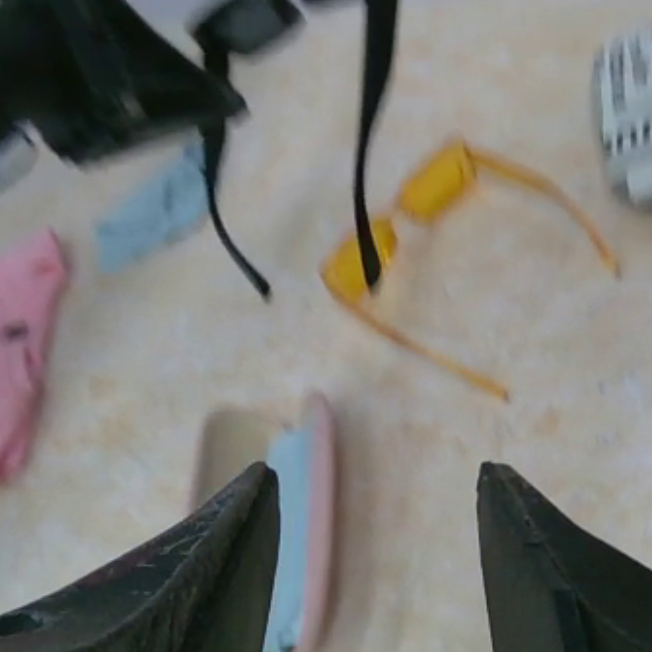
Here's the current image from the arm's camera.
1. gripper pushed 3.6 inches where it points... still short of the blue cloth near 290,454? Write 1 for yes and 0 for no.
1
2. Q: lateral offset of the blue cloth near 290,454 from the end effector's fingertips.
6.5 centimetres left
